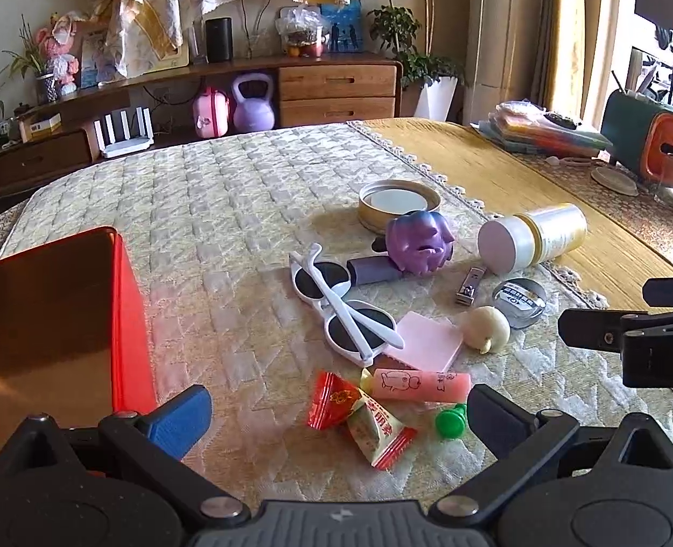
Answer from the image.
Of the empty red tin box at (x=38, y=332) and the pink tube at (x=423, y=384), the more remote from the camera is the empty red tin box.
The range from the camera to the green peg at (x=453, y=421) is 187 millimetres.
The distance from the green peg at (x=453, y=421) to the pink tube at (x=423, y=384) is 25 millimetres.
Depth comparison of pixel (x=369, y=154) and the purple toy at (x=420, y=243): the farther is pixel (x=369, y=154).
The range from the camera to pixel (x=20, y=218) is 396 millimetres.
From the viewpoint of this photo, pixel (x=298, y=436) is 194 millimetres away.
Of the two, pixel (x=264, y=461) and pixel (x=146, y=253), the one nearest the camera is pixel (x=264, y=461).
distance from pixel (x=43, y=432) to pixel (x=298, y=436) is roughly 142 millimetres
